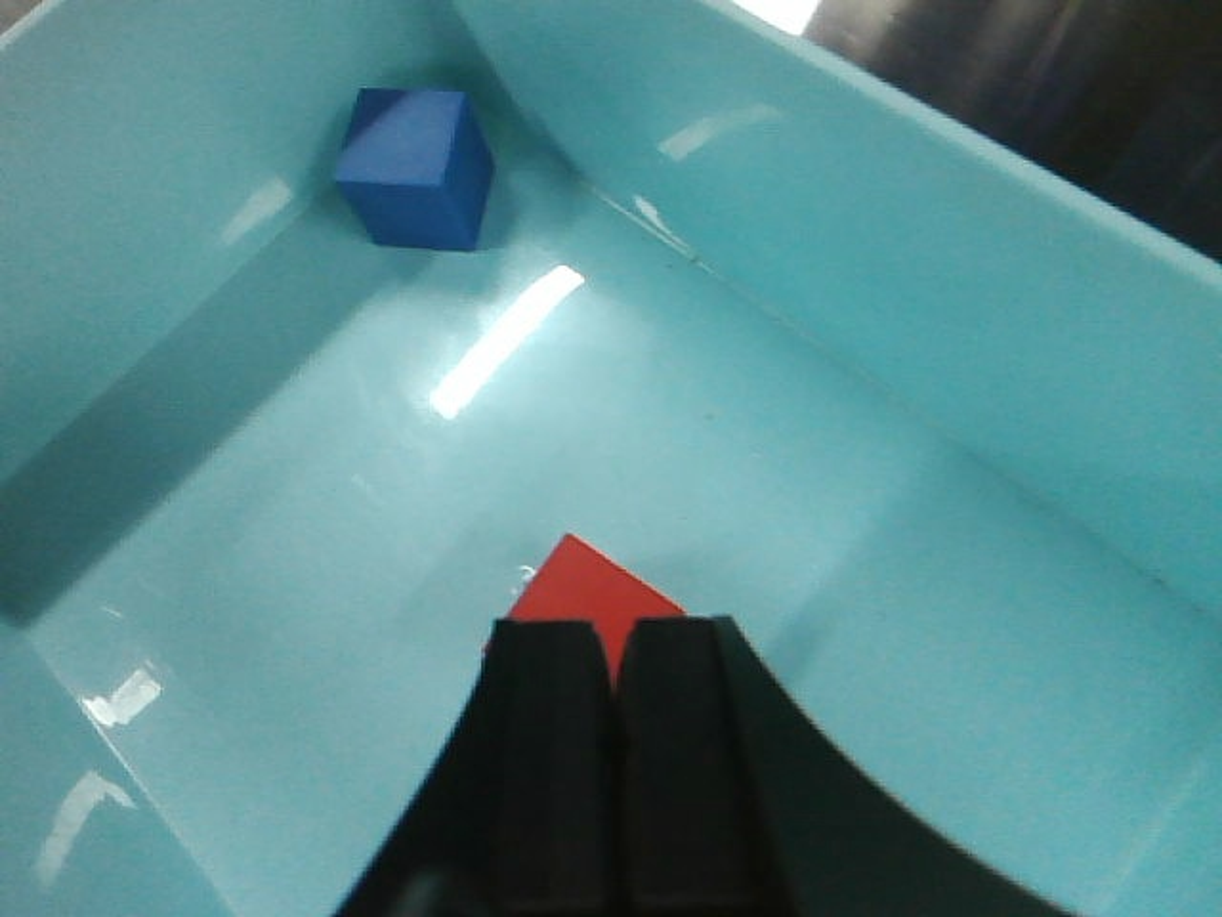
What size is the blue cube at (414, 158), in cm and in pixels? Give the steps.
Real size: about 4.6 cm
Edges: (408, 244), (419, 90)
Size in pixels = sqrt((419 - 408)^2 + (244 - 90)^2) = 154 px
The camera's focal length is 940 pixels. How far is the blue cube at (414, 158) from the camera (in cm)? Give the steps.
Depth = focal length * real size / size in pixels = 940 * 4.6 / 154 = 28.1 cm
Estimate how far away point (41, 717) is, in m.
0.250
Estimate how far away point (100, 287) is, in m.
0.272
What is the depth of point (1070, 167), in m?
0.294
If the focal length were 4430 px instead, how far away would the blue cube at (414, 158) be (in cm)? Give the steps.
Depth = focal length * real size / size in pixels = 4430 * 4.6 / 154 = 132.3 cm
